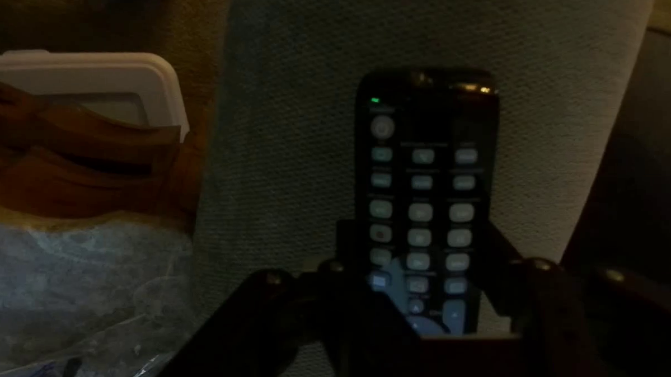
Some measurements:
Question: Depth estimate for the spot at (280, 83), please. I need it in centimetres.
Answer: Maybe 19.8 cm.

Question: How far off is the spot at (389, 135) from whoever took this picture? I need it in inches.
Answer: Roughly 5.6 in.

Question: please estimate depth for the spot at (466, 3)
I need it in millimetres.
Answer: Around 174 mm.

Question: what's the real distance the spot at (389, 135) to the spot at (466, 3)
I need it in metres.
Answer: Somewhere around 0.078 m.

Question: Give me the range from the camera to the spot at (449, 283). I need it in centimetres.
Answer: About 15.5 cm.

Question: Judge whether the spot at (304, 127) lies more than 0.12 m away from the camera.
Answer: yep

